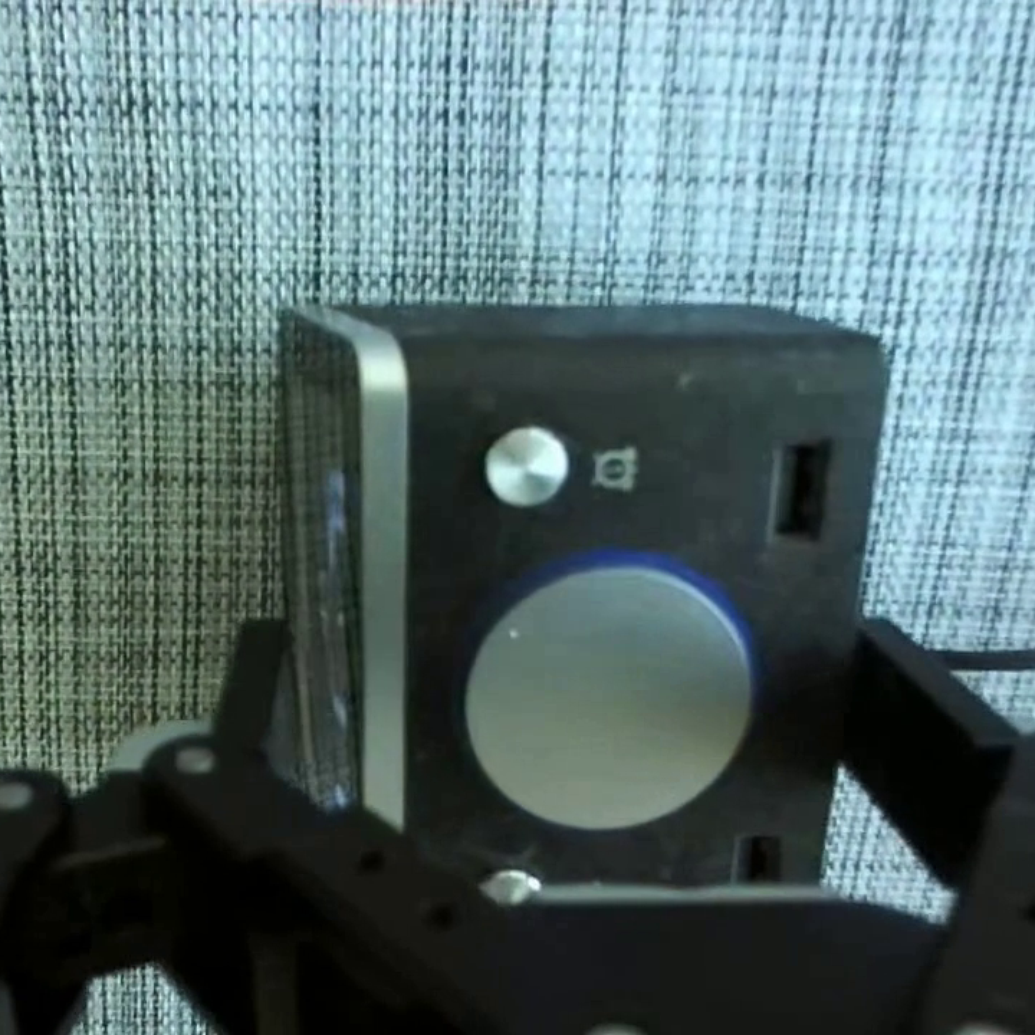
Thinking about their actual sizes, which is smaller, the small silver button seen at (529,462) or the round silver top disc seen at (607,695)? Answer: The small silver button
Answer up or down. In the frame, which way is the round silver top disc from the small silver button? Answer: Down
